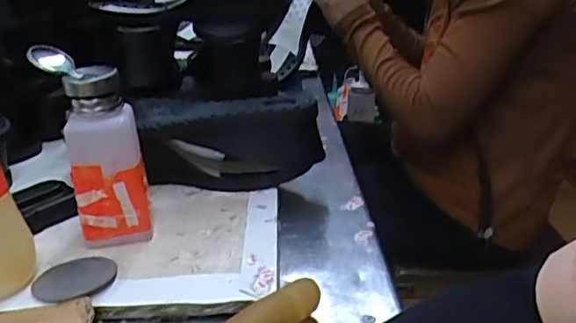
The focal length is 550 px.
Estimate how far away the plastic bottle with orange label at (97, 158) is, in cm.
43.8
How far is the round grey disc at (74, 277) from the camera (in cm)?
40.0
